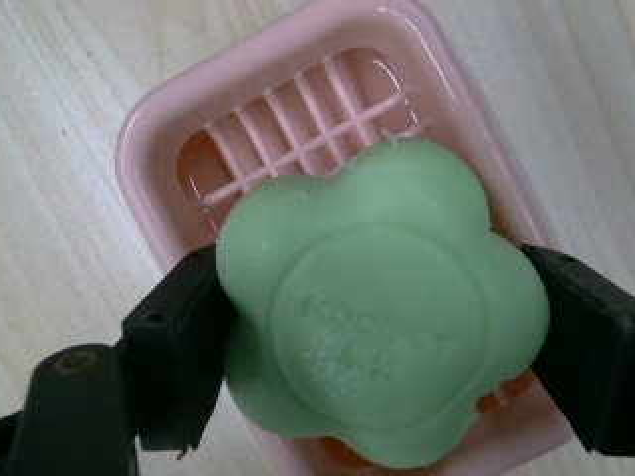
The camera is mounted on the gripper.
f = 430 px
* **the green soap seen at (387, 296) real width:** 5.4 cm
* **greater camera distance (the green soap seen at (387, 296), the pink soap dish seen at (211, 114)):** the pink soap dish
